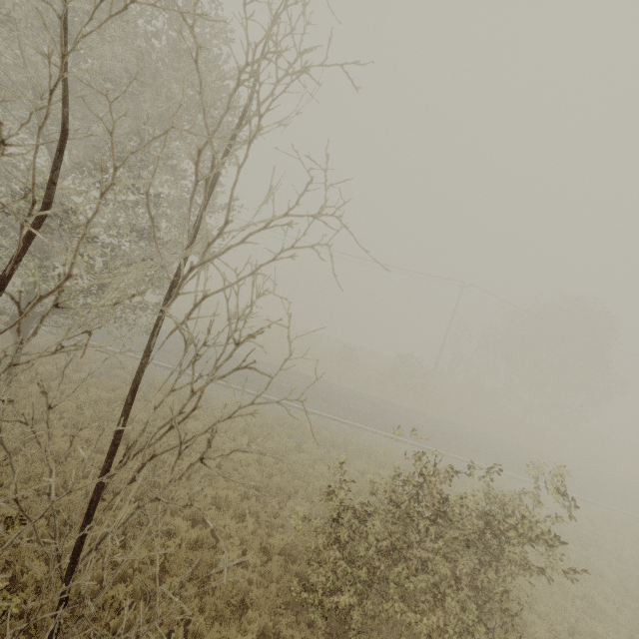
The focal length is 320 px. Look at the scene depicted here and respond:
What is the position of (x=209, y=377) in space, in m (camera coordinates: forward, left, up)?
(4.04, 1.39, -0.74)

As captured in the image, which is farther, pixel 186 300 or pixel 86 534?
pixel 186 300

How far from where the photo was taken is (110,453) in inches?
151

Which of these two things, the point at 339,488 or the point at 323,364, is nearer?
the point at 339,488

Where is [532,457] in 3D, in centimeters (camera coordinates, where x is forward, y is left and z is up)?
(2348, -1567, -1016)

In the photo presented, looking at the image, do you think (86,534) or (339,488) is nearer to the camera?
(86,534)

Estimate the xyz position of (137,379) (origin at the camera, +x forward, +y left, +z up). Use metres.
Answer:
(3.88, 2.21, -0.73)

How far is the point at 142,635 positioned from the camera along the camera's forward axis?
268 cm

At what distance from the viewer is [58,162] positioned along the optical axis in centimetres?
229

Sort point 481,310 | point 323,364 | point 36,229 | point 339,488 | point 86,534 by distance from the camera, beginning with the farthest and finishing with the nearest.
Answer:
point 481,310 → point 323,364 → point 339,488 → point 86,534 → point 36,229

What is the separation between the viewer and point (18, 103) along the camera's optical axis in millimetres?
8992

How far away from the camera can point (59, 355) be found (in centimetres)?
1480

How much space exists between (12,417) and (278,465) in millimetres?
8773

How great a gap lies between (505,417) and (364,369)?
16.6 meters

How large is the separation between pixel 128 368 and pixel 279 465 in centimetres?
910

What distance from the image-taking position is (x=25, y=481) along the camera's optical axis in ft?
26.6

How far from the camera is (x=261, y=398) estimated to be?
18.0 metres

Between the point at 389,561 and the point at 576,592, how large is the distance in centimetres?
880

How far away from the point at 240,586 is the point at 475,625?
4.92 meters

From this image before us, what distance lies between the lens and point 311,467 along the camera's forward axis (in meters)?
13.2

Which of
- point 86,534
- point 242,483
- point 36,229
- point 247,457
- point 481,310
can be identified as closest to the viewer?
point 36,229

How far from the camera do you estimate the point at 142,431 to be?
429 cm
